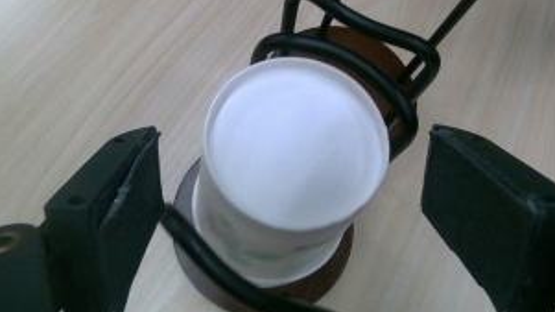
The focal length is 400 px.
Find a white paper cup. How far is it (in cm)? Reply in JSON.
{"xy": [295, 144], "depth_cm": 12.3}
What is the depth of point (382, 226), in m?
0.248
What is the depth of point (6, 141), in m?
0.253
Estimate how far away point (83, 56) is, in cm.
28.1
